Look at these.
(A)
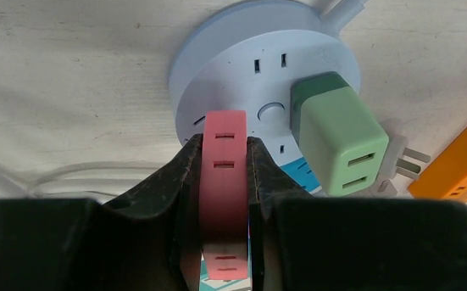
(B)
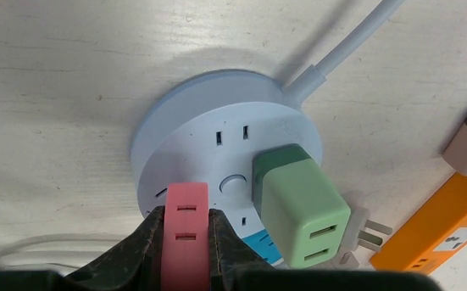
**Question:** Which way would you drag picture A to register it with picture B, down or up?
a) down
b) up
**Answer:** a

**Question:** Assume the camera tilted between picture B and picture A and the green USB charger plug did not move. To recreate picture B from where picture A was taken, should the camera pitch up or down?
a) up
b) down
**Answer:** a

